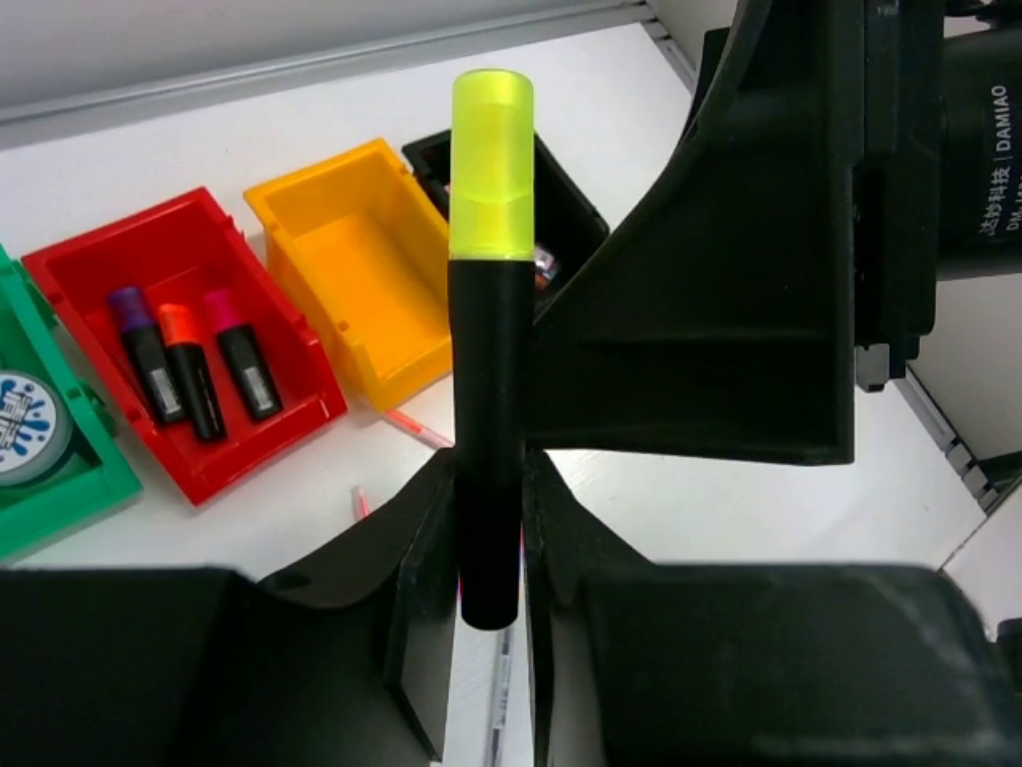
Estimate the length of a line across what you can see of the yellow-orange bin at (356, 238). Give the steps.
True size ~ 18.4 cm
Opposite edges: (308, 168), (439, 376)
Size in the image = sqrt((439 - 308)**2 + (376 - 168)**2) = 246 px
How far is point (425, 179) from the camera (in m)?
0.497
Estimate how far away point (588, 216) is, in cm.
53.4
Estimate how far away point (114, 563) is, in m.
0.404
